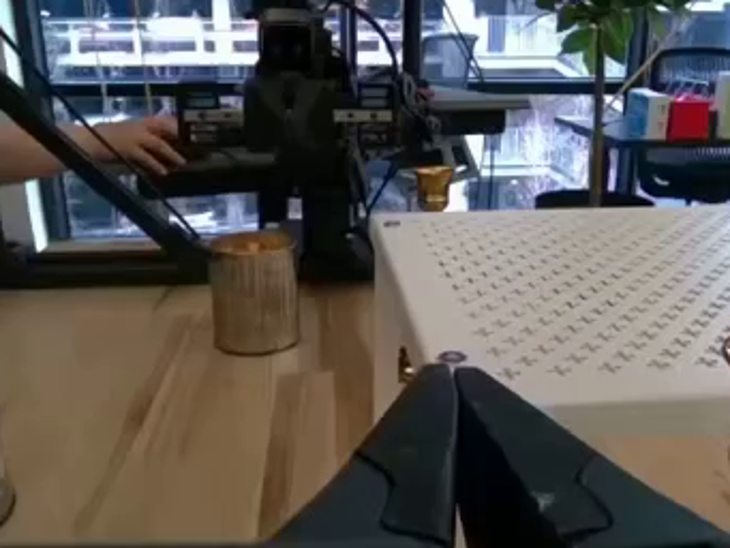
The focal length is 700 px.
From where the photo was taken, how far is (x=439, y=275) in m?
0.301

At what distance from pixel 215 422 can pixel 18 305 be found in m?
0.338

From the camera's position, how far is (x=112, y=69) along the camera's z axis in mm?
3528

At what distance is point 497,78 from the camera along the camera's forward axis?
3.589 metres

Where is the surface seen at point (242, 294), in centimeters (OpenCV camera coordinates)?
(-9.9, 1.7, 57.6)

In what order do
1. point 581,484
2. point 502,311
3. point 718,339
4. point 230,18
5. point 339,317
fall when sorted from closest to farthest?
point 581,484, point 718,339, point 502,311, point 339,317, point 230,18

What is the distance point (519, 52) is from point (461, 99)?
97.26 inches

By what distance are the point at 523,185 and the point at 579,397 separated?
359.2cm

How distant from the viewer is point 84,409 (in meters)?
0.506

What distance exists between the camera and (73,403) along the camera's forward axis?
0.516m

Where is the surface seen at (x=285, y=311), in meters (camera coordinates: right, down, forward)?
(-0.066, 0.032, 0.594)

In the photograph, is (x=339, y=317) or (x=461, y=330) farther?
(x=339, y=317)

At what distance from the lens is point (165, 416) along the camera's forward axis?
498 millimetres

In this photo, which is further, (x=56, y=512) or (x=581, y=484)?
(x=56, y=512)

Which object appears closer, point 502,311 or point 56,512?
point 502,311

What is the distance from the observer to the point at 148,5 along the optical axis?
3.435m

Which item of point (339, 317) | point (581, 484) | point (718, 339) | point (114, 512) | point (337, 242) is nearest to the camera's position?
point (581, 484)

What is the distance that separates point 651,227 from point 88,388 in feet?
1.372

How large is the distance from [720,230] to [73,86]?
3704mm

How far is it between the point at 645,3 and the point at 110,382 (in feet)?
1.690

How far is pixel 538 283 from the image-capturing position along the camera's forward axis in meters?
0.290

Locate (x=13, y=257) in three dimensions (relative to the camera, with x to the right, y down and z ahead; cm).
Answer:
(-37.2, -1.7, 75.1)

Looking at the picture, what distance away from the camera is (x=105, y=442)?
1.526ft
